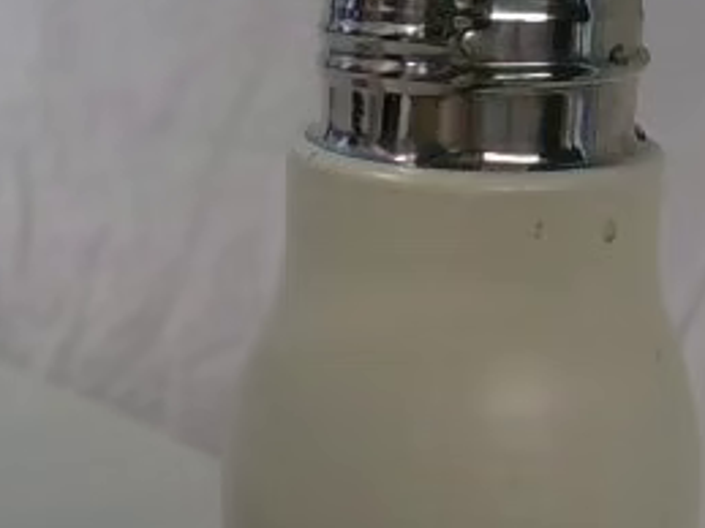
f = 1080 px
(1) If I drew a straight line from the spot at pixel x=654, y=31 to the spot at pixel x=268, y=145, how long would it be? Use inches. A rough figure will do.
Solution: Approximately 8 inches.
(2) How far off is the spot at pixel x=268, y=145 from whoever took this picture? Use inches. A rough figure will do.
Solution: Approximately 24 inches.
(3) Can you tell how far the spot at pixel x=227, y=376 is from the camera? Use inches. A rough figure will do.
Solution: Approximately 25 inches.
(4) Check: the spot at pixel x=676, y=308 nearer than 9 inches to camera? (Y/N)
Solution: N.
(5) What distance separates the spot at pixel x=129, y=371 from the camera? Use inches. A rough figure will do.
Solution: Approximately 26 inches.
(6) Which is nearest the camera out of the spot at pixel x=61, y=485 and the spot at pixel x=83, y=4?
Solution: The spot at pixel x=61, y=485.
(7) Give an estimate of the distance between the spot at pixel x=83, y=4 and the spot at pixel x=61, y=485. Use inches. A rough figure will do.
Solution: Approximately 11 inches.
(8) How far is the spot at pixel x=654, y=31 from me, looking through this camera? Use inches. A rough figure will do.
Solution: Approximately 20 inches.
